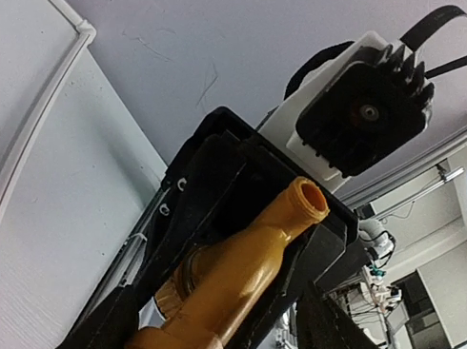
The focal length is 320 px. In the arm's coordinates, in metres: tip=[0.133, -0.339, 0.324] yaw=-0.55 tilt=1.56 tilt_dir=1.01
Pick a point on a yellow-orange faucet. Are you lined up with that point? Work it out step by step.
Yellow-orange faucet: at (222, 279)
Spot straight below the gripper: (222, 299)
Error right in the picture ≈ -0.003 m
Error up in the picture ≈ 0.005 m
Picture right, in the arm's axes = (cos(yaw), sin(yaw)) = (cos(-0.55), sin(-0.55)) = (0.853, -0.523)
Picture up, in the arm's axes = (-sin(yaw), cos(yaw)) = (0.523, 0.853)
Move = error right × picture right + error up × picture up = -0.003 × (0.853, -0.523) + 0.005 × (0.523, 0.853) = (0.000, 0.006) m
Target = tip + move = (0.133, -0.339) + (0.000, 0.006) = (0.133, -0.333) m
Distance to move = √(0.000² + 0.006²) = 0.006 m
Lined up (within 0.02 m)? 0.006 < 0.02, so yes
